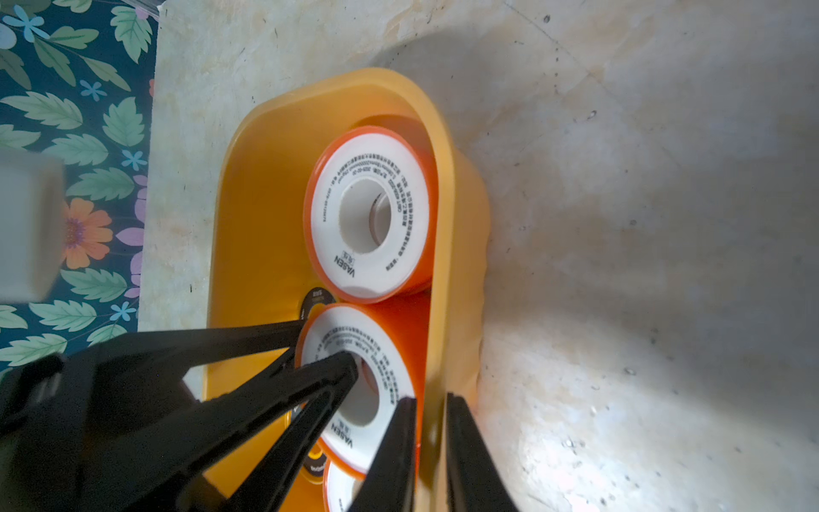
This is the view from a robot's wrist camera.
Between saying the shallow yellow-orange plastic storage box near x=262, y=276 is on the photo's right and saying it is on the photo's left, which is accurate, the first or the second? the second
After a pan to centre the shallow yellow-orange plastic storage box near x=262, y=276 that stops halfway, on which side of centre does the shallow yellow-orange plastic storage box near x=262, y=276 remain, right or left? left
